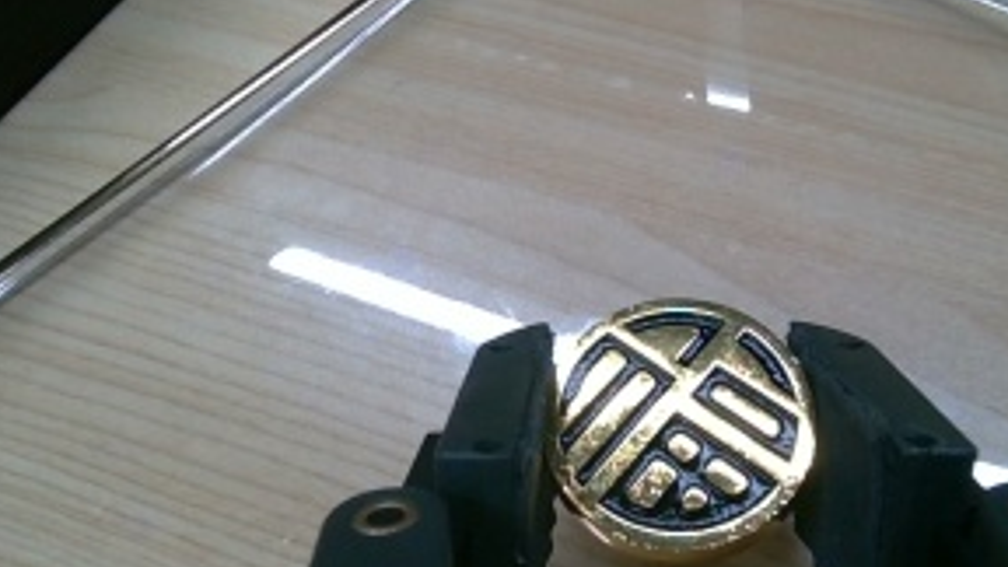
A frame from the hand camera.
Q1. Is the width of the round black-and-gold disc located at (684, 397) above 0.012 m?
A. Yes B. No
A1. A

